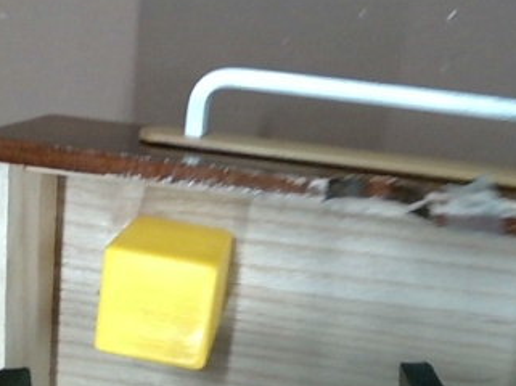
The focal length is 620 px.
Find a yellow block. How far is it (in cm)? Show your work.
Position in the image: (166, 267)
Edge pixels: (149, 359), (174, 220)
Size in the image = sqrt((174 - 149)^2 + (359 - 220)^2) = 141 px
Physical size: about 6.4 cm
Distance = focal length * physical size / size in the image = 620 * 6.4 / 141 = 28.1 cm
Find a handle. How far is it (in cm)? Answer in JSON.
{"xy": [298, 84], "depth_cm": 25.7}
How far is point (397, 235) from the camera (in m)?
0.298
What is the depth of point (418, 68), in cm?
39.1
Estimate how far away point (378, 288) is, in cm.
30.6
